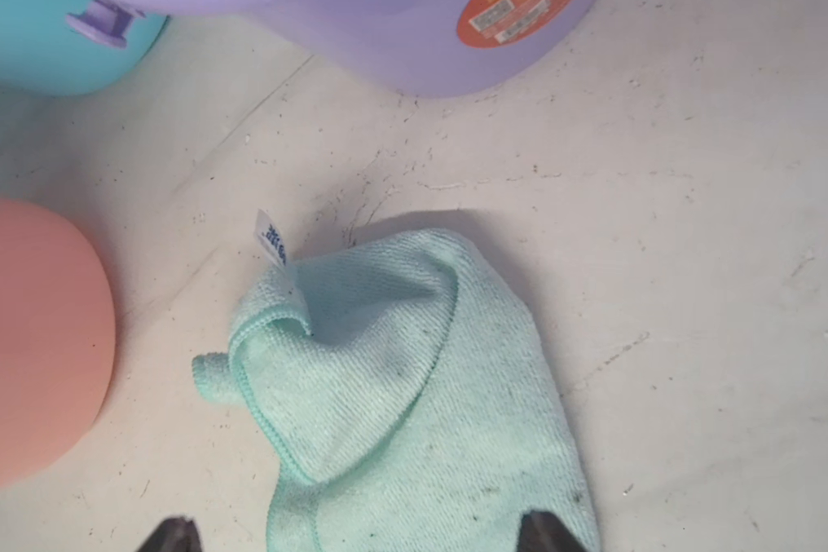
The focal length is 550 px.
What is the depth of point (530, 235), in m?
0.259
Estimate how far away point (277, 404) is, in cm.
24.6
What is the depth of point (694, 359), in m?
0.230
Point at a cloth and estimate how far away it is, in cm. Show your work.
Location: (410, 433)
Edge pixels: (268, 516), (563, 406)
Span in the image = √((563 − 268)² + (516 − 406)²) = 315 px
True span ≈ 16.4 cm
Depth = focal length × true span / span in the image = 550 × 16.4 / 315 = 28.6 cm
